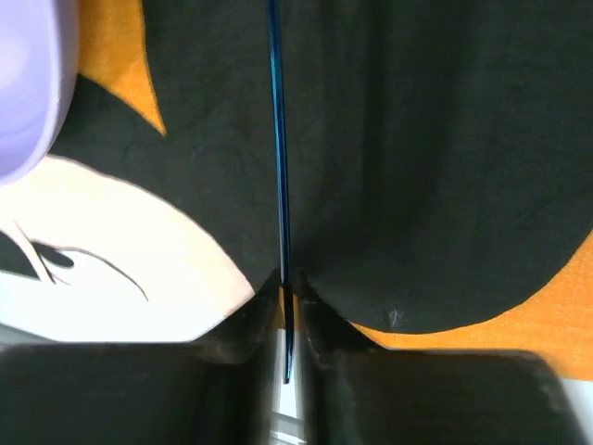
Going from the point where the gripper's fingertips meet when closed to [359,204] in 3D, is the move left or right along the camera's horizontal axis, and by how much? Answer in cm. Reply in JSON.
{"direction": "right", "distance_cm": 2.5}

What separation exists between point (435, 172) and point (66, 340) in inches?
12.41

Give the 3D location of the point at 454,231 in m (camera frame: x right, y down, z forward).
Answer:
(0.052, 0.002, 0.118)

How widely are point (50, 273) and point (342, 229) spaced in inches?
7.90

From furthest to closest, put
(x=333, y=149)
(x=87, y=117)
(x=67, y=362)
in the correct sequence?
(x=87, y=117) > (x=333, y=149) > (x=67, y=362)

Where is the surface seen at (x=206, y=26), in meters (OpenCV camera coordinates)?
(-0.026, -0.058, 0.104)

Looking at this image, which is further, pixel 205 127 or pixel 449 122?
pixel 205 127

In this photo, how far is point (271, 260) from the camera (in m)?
0.154

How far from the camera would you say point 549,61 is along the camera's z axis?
8.3cm

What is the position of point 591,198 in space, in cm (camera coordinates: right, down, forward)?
(8.1, -0.7, 9.8)

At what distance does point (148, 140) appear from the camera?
0.449 ft

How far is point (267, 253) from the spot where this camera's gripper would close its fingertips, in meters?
0.013

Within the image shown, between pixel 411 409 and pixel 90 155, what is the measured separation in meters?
0.161

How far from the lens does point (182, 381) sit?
32mm

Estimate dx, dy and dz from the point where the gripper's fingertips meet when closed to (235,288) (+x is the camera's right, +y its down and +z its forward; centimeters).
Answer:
(-2.5, 1.0, 2.6)

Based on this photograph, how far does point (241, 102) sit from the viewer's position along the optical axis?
11.5cm

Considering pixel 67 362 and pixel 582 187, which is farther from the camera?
pixel 582 187

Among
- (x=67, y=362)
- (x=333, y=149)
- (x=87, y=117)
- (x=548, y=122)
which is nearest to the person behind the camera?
(x=67, y=362)

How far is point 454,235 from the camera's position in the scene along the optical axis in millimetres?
119

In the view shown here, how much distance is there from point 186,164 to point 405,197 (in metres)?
0.081

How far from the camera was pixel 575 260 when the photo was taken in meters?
0.111

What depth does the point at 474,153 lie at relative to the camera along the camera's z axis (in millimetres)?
101

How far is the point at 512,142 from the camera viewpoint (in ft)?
0.316

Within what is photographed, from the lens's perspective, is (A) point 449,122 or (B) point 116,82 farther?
(B) point 116,82

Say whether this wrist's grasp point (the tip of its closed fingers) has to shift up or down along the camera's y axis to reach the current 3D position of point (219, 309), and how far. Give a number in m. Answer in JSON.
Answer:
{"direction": "down", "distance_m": 0.024}

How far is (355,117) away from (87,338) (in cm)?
27.3
